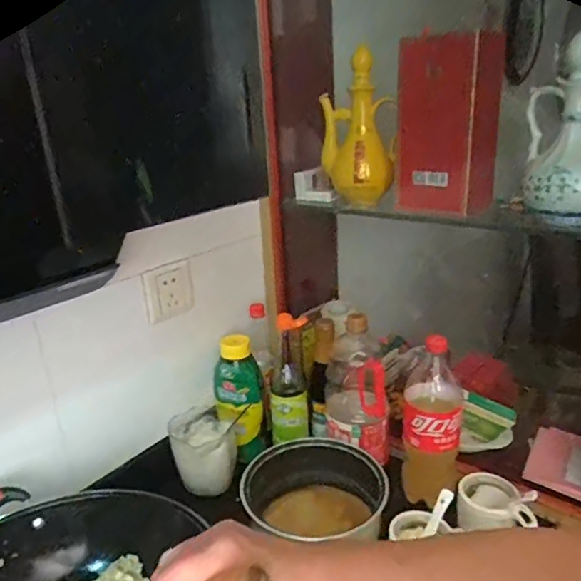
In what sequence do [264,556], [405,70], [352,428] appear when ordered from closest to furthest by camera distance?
[264,556]
[405,70]
[352,428]

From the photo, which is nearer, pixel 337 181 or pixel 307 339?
pixel 337 181

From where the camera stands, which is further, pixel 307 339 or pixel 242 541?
pixel 307 339

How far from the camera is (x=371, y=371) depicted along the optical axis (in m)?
0.879

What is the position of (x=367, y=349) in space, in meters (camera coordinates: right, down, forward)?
(0.128, 0.098, 0.869)

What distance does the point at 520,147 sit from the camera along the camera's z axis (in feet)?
2.385

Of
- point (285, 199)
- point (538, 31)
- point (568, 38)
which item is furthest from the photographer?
point (285, 199)

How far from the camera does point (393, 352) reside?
4.087 ft

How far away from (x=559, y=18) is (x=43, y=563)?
0.836 metres

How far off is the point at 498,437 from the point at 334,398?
0.301m

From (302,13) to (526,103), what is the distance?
0.393 meters

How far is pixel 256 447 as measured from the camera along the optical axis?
0.960 m

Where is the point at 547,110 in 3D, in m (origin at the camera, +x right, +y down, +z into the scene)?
(0.347, -0.242, 0.705)

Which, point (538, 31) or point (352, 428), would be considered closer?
point (538, 31)

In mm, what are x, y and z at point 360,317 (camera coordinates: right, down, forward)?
(114, 44, 855)

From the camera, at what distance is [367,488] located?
0.837 meters

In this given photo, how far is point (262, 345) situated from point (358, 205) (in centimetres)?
33.4

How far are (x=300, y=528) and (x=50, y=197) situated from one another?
642 mm

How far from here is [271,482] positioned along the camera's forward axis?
2.911 ft

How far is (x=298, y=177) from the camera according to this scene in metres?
0.974

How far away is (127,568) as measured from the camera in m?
0.629

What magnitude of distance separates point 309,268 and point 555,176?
48.2 centimetres

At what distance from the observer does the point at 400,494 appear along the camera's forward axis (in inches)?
34.58
